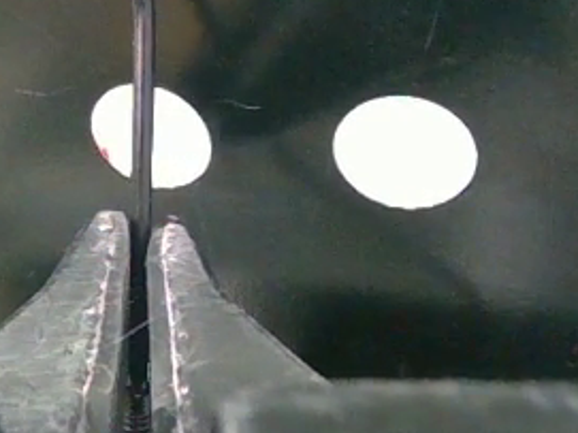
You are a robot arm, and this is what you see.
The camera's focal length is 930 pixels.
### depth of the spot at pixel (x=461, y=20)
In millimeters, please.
126 millimeters

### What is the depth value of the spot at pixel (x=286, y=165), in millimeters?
149 millimeters

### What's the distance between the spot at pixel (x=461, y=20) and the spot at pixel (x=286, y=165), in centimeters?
3.8 centimeters

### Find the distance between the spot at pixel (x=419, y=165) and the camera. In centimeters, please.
14.3 centimeters

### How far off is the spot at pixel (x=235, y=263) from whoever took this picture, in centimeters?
16.8 centimeters

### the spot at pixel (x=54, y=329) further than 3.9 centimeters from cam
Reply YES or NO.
YES

